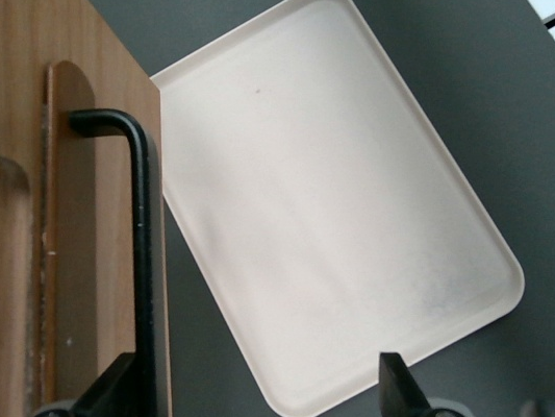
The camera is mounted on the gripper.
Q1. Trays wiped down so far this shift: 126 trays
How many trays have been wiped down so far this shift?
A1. 126 trays

Q2. distance from camera to the spot at (548, 388), in millimeters? A rough figure will do.
A2. About 360 millimetres

Q3. I'd like the distance from the camera to the handle bar near (144, 285). Give it in millimeters. A rough figure will do.
A3. About 142 millimetres

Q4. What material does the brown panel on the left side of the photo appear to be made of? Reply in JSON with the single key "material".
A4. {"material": "wood"}

Q5. farther from camera: the spot at (106, 117) than the spot at (405, 393)? (Y/N)
A5. Y

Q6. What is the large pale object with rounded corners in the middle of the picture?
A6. A tray

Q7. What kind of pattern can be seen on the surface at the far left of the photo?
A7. Wood grain

